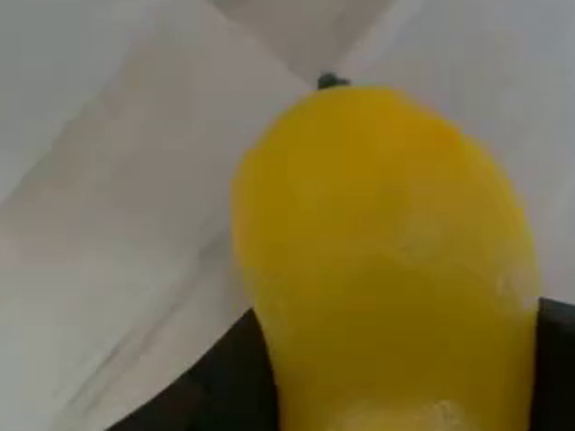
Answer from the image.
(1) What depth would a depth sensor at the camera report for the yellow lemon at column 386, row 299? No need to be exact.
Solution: About 8 cm.
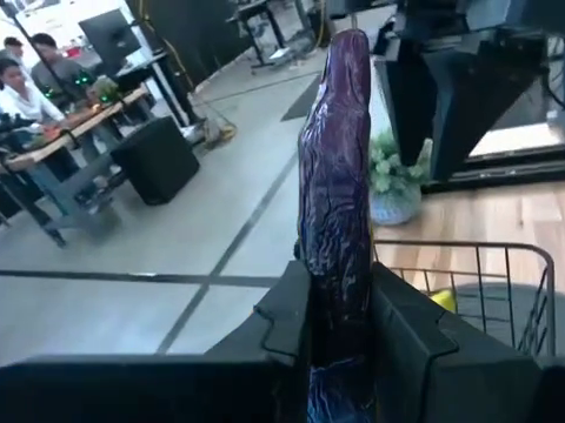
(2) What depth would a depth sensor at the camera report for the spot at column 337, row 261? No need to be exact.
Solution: About 9 cm.
